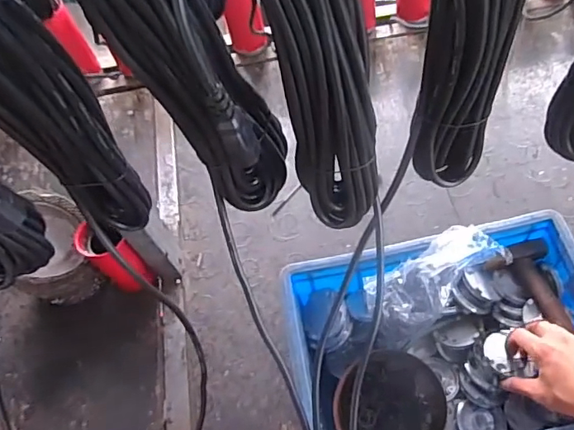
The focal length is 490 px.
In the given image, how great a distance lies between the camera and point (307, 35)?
1.034 ft

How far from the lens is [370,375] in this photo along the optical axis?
2.141 feet

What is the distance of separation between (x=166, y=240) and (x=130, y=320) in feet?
0.474

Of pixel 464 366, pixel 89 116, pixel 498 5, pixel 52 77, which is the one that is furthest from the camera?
pixel 464 366

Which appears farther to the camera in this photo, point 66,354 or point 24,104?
point 66,354

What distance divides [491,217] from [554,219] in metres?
0.181

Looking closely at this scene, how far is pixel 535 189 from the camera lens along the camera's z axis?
0.854 meters

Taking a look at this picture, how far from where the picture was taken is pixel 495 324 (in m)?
0.673

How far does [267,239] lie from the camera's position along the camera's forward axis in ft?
2.945

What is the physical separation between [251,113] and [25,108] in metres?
0.149

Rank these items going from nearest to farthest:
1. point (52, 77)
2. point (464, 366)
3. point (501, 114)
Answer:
point (52, 77)
point (464, 366)
point (501, 114)

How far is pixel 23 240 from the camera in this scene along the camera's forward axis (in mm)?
470

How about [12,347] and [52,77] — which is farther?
[12,347]

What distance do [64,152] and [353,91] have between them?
0.222 m

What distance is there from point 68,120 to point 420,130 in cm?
27.6

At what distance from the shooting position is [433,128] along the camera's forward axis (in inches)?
16.68

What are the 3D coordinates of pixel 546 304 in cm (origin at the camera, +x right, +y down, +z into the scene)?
(35.6, 12.2, 62.8)

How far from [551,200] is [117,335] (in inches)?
30.36

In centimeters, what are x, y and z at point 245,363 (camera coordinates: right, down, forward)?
(-6.1, 23.2, 76.5)

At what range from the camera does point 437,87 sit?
0.388 meters

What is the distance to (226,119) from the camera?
1.053 feet

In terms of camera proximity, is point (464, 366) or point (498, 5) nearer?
point (498, 5)

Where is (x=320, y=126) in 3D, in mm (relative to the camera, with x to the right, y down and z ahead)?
(27, -64, 375)
